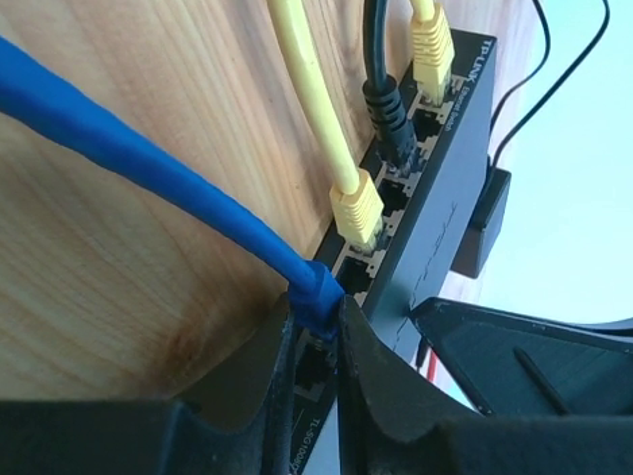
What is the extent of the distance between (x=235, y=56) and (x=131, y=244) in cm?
4.0

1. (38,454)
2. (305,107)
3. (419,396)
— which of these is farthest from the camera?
(305,107)

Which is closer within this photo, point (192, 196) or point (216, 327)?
point (192, 196)

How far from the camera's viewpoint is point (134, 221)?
8.9 centimetres

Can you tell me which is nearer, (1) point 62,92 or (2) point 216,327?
(1) point 62,92

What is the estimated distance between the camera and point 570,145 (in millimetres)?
548

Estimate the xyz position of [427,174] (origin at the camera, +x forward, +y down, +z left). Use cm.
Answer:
(16.9, -2.0, -3.6)

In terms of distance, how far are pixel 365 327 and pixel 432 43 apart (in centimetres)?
9.3

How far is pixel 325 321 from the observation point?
0.136 m

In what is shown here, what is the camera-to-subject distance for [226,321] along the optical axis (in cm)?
12.8

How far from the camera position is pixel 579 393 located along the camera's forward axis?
18.1 centimetres

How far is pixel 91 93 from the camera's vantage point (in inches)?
2.90

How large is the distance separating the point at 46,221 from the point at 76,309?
0.67 inches

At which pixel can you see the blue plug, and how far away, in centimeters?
(313, 289), 12.7 centimeters

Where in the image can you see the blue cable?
[81, 130]

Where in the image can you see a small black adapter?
(482, 217)

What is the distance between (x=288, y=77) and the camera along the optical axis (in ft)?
0.390

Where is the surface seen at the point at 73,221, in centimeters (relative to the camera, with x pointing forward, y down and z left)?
(7.8, -0.2, 3.6)

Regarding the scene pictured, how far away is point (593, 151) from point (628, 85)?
0.282 ft

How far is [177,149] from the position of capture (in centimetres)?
9.3

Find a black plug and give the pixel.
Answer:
(388, 116)
